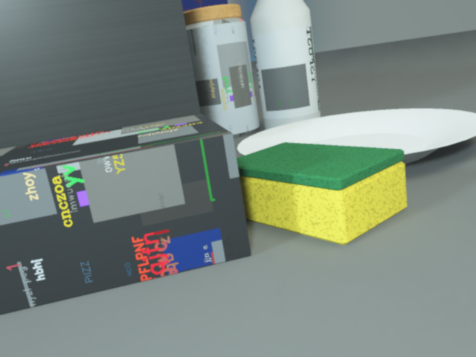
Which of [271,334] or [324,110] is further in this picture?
[324,110]

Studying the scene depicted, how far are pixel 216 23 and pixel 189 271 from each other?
0.356 m

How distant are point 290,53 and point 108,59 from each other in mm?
229

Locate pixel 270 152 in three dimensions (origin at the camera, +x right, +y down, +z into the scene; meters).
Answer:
(0.020, -0.016, 0.277)

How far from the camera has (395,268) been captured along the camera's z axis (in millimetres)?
185

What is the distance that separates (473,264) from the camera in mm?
179

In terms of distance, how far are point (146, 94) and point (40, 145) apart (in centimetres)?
12.3

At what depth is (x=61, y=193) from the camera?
19.1 cm

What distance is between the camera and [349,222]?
21.0 cm

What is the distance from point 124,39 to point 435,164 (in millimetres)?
245

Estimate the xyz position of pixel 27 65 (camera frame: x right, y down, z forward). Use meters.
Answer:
(-0.152, -0.082, 0.329)

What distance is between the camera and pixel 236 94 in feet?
1.699

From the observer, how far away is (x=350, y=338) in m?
0.146

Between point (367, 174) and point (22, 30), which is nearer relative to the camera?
point (367, 174)

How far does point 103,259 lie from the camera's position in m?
0.201

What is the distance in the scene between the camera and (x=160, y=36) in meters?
0.356

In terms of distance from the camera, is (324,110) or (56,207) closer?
(56,207)

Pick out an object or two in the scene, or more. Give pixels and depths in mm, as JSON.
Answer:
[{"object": "sponge", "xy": [323, 188], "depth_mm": 211}]
